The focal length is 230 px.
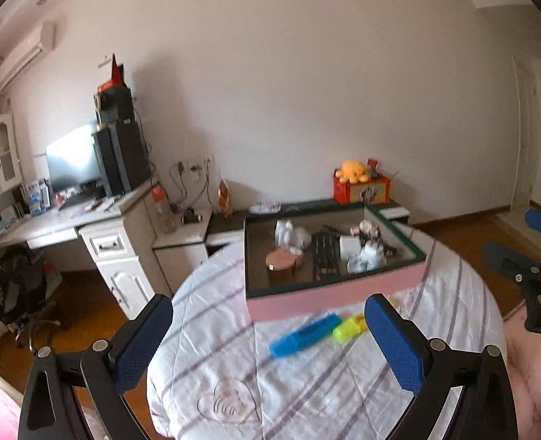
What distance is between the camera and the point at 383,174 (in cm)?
147.3

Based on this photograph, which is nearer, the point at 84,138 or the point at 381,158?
the point at 84,138

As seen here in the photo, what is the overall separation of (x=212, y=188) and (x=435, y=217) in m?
1.845

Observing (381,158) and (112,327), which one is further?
(381,158)

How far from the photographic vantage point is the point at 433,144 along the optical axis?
140.6 cm

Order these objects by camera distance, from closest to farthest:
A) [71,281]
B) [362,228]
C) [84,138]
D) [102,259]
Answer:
[362,228] → [102,259] → [84,138] → [71,281]

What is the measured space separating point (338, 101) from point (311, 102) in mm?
176

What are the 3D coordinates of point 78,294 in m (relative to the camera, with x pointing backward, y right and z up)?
(-1.343, -1.574, -0.590)

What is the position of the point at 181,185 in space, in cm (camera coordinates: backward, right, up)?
(-134.3, -54.3, 21.7)

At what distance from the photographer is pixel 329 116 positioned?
128.6cm

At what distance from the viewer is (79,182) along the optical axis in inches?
42.56

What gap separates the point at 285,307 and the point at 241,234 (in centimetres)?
90.7

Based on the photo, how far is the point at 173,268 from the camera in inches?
45.85

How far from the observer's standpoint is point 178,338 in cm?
27.4

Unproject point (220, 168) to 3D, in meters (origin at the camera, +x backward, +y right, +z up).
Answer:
(-1.346, -0.296, 0.311)

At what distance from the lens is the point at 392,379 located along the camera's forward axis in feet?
0.612

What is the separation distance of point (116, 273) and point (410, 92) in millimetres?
2133

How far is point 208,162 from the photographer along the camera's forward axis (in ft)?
4.337

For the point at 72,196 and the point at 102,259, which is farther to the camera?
the point at 72,196

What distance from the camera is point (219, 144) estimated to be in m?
1.288

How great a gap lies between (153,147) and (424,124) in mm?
1875

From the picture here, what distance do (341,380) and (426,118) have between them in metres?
1.821

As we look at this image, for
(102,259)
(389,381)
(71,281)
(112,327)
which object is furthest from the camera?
(71,281)
